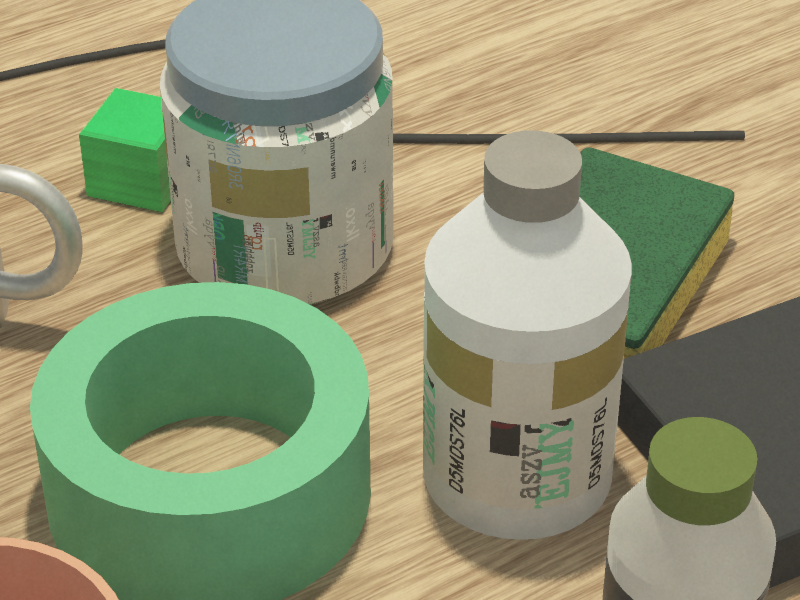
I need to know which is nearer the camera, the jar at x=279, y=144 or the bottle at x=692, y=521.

The bottle

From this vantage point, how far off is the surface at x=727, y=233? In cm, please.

79.3 cm

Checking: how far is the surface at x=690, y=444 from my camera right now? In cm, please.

56.6 cm

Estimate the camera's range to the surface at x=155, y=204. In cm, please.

81.3 cm

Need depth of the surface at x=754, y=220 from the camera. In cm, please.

81.1 cm

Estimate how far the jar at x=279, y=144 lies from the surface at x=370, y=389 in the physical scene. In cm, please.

9.6 cm

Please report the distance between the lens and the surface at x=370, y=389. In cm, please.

73.7 cm

